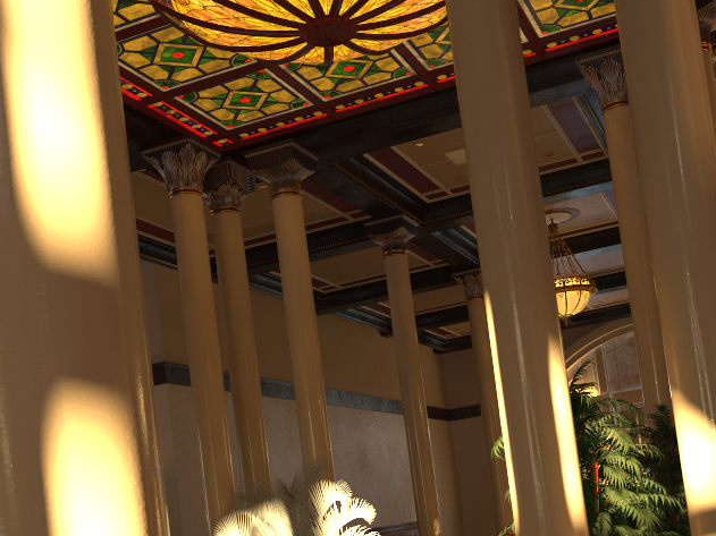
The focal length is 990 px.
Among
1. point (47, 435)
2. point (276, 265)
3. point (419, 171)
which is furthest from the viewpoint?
point (276, 265)

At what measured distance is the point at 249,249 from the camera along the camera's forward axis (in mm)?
16794

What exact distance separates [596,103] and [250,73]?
4.03 m

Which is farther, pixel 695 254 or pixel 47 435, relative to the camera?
pixel 695 254

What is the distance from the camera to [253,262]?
663 inches

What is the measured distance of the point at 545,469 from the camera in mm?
4492

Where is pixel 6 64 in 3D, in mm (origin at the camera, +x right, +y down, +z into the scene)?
(-521, -292, 1597)

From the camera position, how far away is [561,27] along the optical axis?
34.8 ft

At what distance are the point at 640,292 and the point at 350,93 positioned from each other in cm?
399

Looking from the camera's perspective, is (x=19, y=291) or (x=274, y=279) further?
(x=274, y=279)

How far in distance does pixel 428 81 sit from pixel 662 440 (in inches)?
192

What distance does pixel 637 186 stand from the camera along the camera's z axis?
10.3 m

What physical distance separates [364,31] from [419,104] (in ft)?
9.34

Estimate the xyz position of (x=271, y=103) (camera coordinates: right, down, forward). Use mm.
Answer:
(-968, -1777, 11606)

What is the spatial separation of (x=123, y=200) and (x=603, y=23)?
9.63 meters

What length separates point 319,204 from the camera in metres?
15.1

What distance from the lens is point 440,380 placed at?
27539 millimetres

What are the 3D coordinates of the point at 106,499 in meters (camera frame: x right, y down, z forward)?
(-0.37, 0.34, 1.47)

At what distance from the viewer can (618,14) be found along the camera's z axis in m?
4.87

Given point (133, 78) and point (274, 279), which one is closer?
point (133, 78)

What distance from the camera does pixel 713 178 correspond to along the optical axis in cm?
454

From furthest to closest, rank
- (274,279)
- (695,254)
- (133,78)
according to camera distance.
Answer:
(274,279) → (133,78) → (695,254)

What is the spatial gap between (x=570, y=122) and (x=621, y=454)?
8446 mm
